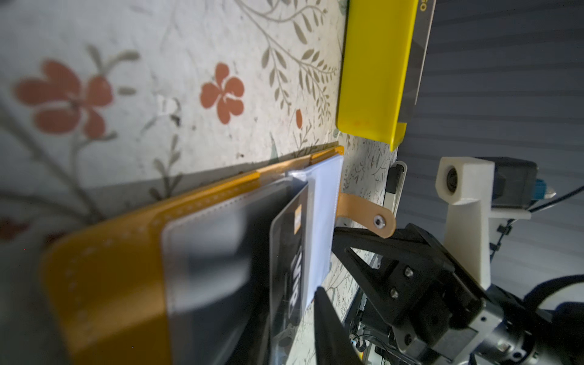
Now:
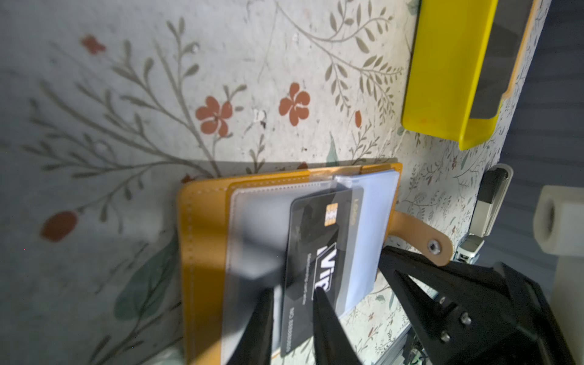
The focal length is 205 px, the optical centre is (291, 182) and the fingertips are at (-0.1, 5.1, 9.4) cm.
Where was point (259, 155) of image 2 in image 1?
[172, 167]
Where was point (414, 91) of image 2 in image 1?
[347, 93]
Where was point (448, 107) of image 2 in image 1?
[379, 110]
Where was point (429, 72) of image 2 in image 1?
[360, 75]
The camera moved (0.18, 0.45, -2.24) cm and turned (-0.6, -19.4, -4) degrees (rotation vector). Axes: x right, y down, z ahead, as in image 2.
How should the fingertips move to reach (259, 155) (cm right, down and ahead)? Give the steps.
Match in image 1: (172, 167)
Lens distortion: small
Without the rotation = (172, 167) rotated by (0.6, 19.4, 4) degrees = (253, 162)
Disparity in y = 162 - 155 = 7 px, too small to triangulate
Depth: about 8.6 cm
Right of the camera = (x - centre x) * depth / focal length = (259 - 291) * 8.6 / 205 = -1.3 cm
Down from the camera = (y - centre y) * depth / focal length = (155 - 182) * 8.6 / 205 = -1.1 cm
From the fingertips = (right, down, depth) - fingertips = (-1.3, -1.1, 8.6) - (-0.1, 5.1, 9.4) = (-1.2, -6.2, -0.8) cm
Between the fingers? no
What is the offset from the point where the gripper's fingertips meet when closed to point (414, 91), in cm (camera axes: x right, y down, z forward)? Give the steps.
Match in image 1: (347, 93)
Lens distortion: small
Without the rotation = (347, 93) rotated by (0.6, 19.4, 4) degrees = (441, 82)
Disparity in x = 441 - 414 = 27 px
Pixels from centre = 441 - 291 = 150 px
Depth = (focal length * move right - pixels from centre * move ahead) / disparity = (205 * 0.18 - 150 * (-2.24)) / 27 = (36.9 - (-336)) / 27 = 372.9 / 27 = 13.8 cm
Right of the camera: about 8.2 cm
Down from the camera: about -5.8 cm
From the fingertips = (right, down, depth) - fingertips = (8.2, -5.8, 13.8) - (-0.1, 5.1, 9.4) = (8.3, -10.9, 4.4) cm
Between the fingers? no
